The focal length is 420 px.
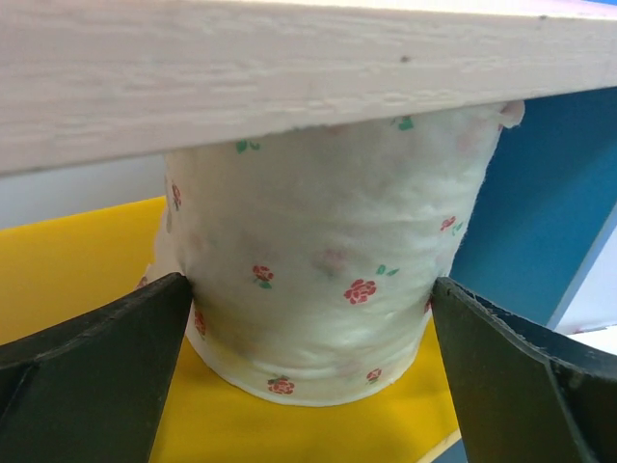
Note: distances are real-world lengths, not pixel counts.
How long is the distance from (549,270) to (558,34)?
10.6 cm

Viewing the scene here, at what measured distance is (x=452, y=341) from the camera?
0.12 metres

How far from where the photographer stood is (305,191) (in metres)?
0.10

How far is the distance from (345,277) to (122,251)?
0.14 meters

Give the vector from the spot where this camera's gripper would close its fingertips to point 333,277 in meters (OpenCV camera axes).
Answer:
(0.006, -0.006, -0.035)

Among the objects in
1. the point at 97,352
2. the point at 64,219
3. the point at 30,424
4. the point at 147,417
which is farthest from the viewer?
the point at 64,219

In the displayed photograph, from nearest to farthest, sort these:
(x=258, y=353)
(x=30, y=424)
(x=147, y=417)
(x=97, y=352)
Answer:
(x=30, y=424)
(x=97, y=352)
(x=147, y=417)
(x=258, y=353)

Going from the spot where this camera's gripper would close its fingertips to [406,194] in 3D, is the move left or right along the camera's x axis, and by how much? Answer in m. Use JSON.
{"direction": "right", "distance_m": 0.024}

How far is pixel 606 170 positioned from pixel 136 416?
15.0 centimetres

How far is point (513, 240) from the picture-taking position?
0.15m

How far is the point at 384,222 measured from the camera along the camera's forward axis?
105 millimetres

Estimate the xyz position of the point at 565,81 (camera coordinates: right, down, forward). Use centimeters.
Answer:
(4.3, -2.5, 6.9)

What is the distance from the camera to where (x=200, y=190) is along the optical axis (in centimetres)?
11.2

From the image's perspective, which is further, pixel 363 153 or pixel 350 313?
pixel 350 313

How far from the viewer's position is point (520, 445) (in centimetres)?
8.0

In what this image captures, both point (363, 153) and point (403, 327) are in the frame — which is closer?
point (363, 153)

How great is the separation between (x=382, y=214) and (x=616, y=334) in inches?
25.69

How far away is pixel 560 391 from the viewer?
6.6cm

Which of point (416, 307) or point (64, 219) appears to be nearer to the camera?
point (416, 307)

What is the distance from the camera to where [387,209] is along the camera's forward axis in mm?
103

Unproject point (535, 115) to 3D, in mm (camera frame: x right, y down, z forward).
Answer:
(74, -38, 133)

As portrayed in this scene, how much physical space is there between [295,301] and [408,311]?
1.58 inches

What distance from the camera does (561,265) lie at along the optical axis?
0.14m

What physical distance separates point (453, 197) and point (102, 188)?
0.881 feet

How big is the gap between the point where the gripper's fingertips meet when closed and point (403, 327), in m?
0.04

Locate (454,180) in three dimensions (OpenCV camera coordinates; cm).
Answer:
(3.8, -1.3, 10.6)

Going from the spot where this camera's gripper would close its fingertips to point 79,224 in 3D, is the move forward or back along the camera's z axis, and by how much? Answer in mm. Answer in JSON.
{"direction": "forward", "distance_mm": 78}
